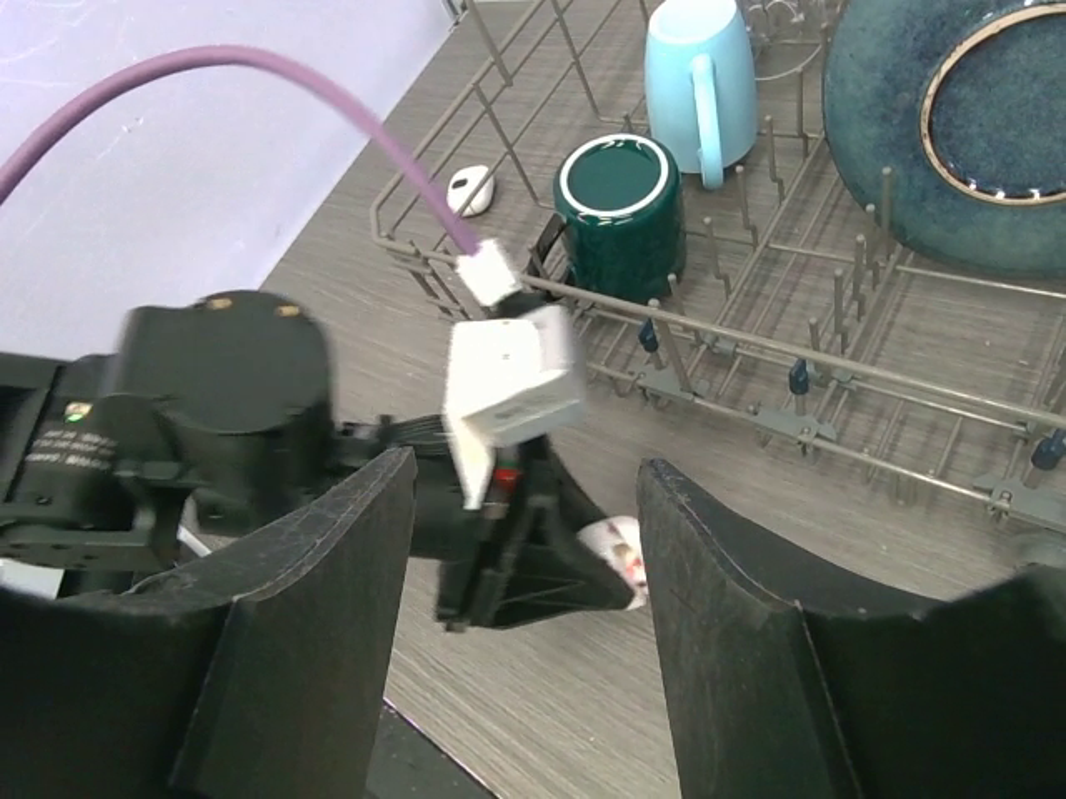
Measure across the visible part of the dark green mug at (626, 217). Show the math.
True span ≈ 7.6 cm
Endpoints: (562, 220), (681, 216)
Apparent span = sqrt((681 - 562)^2 + (220 - 216)^2) = 119 px
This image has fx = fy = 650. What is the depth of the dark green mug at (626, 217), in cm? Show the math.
Distance from the camera = focal length * true span / apparent span = 650 * 7.6 / 119 = 41.5 cm
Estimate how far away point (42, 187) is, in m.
0.598
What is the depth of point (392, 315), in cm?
61.1
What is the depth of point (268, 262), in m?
0.794
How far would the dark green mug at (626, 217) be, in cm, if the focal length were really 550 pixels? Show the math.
Distance from the camera = focal length * true span / apparent span = 550 * 7.6 / 119 = 35.1 cm
